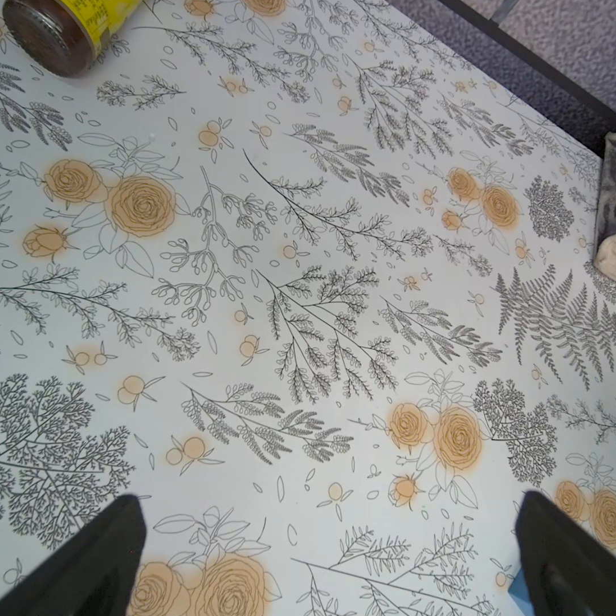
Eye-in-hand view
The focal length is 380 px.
Depth aside, aligning with the yellow-labelled brown bottle needs a move of 142 mm left and 124 mm up.
Looking through the camera, the yellow-labelled brown bottle is about 214 mm away.
